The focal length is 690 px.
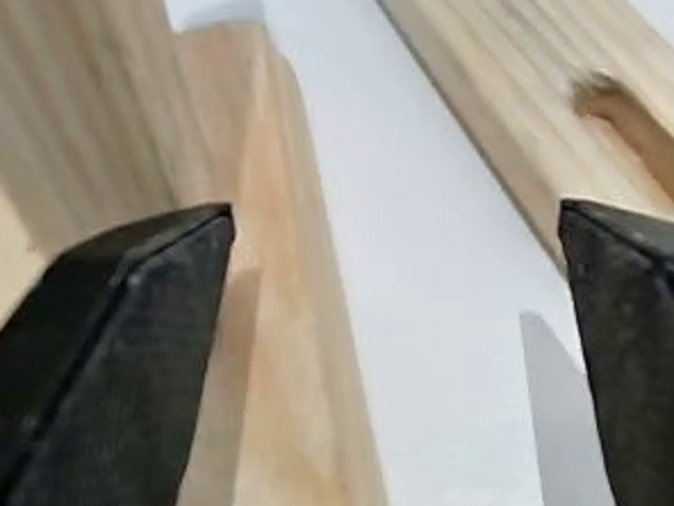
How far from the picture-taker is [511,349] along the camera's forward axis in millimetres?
121

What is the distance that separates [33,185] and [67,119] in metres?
0.017

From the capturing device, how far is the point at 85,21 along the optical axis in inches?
3.55

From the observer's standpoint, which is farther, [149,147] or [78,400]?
[149,147]

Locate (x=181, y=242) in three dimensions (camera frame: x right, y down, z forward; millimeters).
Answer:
(-19, -1, 86)

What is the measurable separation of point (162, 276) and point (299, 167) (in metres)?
0.067

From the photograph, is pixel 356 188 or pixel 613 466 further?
pixel 356 188

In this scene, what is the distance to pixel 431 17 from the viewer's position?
0.460 feet

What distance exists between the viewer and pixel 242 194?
138 mm

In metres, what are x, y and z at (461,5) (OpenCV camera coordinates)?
(0.026, -0.052, 0.140)

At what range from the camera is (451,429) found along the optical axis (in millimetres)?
117

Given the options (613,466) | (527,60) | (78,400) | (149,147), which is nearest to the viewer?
(78,400)

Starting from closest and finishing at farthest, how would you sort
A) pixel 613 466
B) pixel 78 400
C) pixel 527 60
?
pixel 78 400
pixel 613 466
pixel 527 60

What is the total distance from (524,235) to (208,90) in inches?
3.02

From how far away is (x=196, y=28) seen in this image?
17.3cm

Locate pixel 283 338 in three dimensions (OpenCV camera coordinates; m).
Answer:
(-0.009, 0.015, 0.123)

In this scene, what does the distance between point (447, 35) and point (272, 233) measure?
2.12 inches

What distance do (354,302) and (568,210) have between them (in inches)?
1.85

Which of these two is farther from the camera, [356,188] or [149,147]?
[356,188]

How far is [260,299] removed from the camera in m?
0.127

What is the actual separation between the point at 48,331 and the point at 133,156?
0.048 m

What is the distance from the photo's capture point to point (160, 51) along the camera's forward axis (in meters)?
0.104

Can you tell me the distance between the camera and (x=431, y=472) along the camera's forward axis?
114 millimetres
